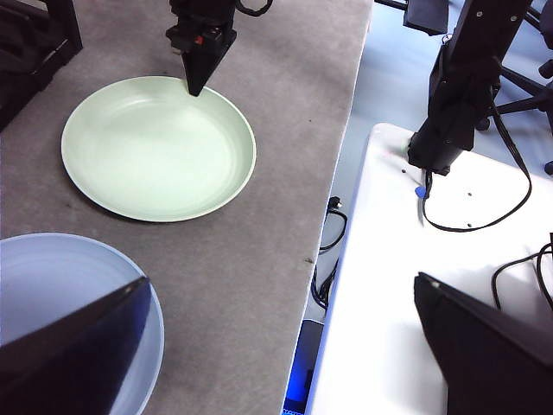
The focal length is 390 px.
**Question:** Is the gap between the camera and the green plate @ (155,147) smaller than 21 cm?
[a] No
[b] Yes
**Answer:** a

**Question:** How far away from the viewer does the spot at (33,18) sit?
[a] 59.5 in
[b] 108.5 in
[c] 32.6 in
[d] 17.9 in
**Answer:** d

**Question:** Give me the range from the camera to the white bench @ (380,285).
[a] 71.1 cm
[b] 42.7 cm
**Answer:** b

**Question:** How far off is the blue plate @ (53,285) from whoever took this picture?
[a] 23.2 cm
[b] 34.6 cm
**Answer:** b

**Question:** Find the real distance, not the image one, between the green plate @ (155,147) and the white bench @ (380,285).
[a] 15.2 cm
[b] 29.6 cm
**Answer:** b

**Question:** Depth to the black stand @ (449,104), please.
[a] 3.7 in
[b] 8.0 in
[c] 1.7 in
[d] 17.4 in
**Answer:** d

